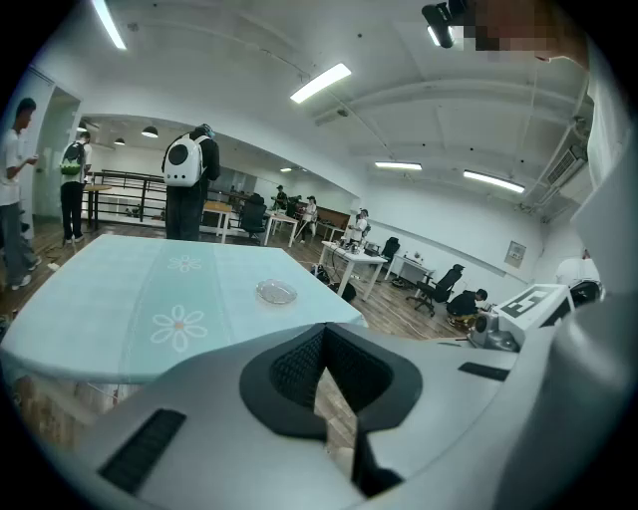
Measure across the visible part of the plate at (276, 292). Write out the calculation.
True size ≈ 15.4 cm
Edge pixels: (256, 291), (295, 291)
Size in pixels = 295 − 256 = 39 px
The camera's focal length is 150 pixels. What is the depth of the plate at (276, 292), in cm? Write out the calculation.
Depth = focal length × true size ÷ size in pixels = 150 × 15.4 ÷ 39 = 59.2 cm
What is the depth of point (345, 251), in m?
1.801
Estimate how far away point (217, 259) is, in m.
0.651
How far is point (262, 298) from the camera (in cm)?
51.5
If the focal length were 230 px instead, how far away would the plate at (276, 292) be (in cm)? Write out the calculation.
Depth = focal length × true size ÷ size in pixels = 230 × 15.4 ÷ 39 = 90.8 cm
